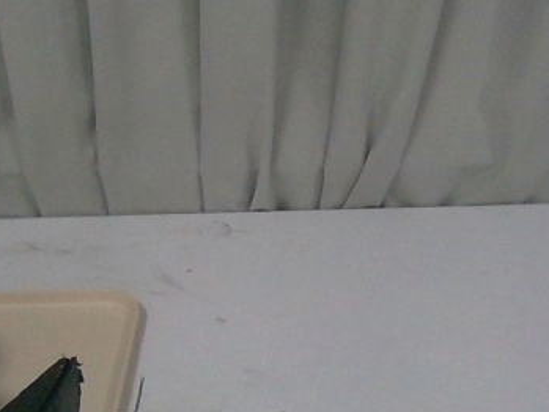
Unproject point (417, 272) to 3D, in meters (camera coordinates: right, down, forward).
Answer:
(0.131, 0.062, 0.577)

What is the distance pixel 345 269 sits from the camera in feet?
1.907

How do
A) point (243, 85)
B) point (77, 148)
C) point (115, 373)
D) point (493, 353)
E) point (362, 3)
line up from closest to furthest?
point (115, 373) < point (493, 353) < point (362, 3) < point (243, 85) < point (77, 148)

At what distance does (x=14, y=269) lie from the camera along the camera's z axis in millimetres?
578

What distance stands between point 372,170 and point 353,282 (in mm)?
127

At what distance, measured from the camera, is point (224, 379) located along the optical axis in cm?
45.9

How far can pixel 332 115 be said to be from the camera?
1.948 ft

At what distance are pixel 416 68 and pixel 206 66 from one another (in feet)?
0.605

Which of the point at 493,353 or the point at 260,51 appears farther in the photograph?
the point at 260,51

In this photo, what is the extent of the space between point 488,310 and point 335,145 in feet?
0.681

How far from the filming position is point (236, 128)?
59.0cm

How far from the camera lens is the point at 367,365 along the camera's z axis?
474 mm

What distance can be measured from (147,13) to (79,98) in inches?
4.06

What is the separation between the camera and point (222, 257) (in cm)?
59.8

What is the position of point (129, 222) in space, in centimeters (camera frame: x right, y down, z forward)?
(-15.1, 1.7, 65.1)

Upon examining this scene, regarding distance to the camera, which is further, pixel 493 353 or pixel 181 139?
pixel 181 139

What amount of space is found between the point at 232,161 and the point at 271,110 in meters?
0.071

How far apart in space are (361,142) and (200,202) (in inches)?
6.98

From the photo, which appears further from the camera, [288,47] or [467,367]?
[288,47]

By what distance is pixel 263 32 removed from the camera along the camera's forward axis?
52.7 cm

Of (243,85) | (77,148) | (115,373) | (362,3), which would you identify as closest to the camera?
(115,373)

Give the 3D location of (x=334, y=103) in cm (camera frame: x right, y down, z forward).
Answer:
(5.5, -9.5, 58.5)

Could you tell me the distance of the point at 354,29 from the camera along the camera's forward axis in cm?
53.7
